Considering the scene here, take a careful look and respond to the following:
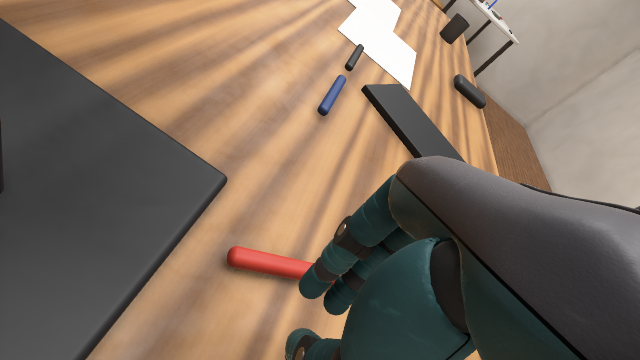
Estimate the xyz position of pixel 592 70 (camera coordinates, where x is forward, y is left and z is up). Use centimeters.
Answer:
(432.6, -352.1, 141.5)

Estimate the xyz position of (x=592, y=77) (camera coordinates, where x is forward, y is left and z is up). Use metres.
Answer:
(4.372, -3.558, 1.339)

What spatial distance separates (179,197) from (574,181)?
444.6 cm

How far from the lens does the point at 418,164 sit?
117 millimetres

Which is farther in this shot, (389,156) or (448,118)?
(448,118)

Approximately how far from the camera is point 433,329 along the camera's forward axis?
0.076m

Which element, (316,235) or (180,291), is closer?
(180,291)

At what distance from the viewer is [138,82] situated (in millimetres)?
312

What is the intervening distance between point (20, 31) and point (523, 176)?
401.5 centimetres

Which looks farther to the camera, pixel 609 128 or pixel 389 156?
pixel 609 128

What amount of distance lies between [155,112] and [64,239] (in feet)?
0.471

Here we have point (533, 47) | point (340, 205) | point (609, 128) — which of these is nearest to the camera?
point (340, 205)

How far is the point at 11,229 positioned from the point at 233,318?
0.140m

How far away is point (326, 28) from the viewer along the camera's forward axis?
66.2 cm

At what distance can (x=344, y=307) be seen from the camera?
173mm

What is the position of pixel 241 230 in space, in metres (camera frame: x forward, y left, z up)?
(0.283, 0.066, -0.043)

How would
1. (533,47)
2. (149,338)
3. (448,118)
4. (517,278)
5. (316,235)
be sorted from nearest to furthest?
(517,278), (149,338), (316,235), (448,118), (533,47)

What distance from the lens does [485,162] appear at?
74.3 cm

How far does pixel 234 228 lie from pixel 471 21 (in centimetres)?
502.5

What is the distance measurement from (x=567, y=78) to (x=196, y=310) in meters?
5.599

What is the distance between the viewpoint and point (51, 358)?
16.5 centimetres

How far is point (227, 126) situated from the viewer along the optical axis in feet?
1.133

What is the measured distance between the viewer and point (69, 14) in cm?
31.2
